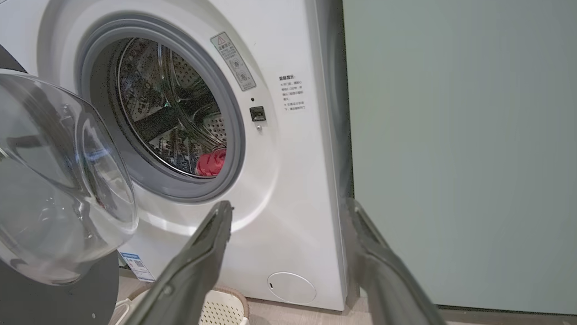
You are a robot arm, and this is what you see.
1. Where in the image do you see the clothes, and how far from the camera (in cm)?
[212, 161], 62 centimetres
